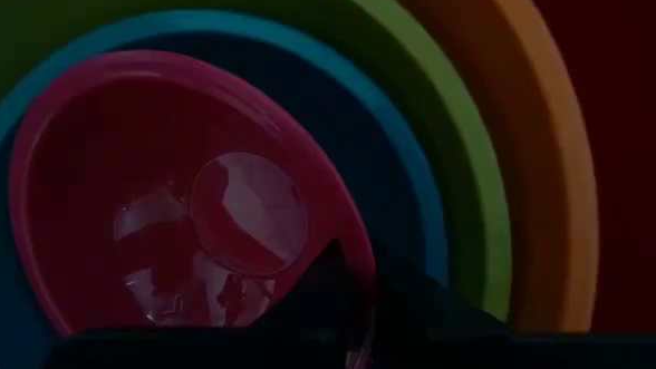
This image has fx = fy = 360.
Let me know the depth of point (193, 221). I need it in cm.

12.2 cm

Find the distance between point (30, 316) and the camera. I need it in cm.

11.2 cm

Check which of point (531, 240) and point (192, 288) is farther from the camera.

point (192, 288)

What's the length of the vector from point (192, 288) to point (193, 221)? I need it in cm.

2.3 cm

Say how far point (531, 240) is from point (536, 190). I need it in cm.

1.3 cm

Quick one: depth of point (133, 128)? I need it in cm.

10.7 cm

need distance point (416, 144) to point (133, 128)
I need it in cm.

8.4 cm

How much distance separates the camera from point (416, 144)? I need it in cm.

10.2 cm

